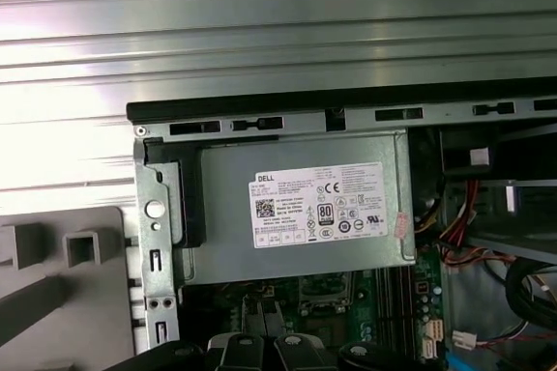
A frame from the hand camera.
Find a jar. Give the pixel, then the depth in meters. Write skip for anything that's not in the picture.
skip
Estimate the physical length of the white label located at (296, 207) from the picture. I need it in meters. A rough figure will do. Write skip for anything that's not in the picture.
0.08 m
